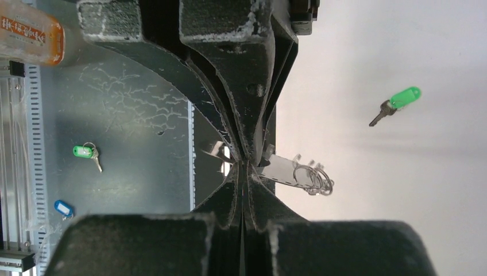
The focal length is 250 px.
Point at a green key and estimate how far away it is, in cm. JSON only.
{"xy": [397, 102], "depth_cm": 40.5}
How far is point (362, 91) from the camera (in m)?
0.418
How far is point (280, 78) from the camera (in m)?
0.142
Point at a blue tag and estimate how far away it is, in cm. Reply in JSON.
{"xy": [62, 207], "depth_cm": 52.7}
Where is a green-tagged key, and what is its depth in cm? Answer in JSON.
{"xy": [85, 152], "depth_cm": 50.3}
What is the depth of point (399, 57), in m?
0.405
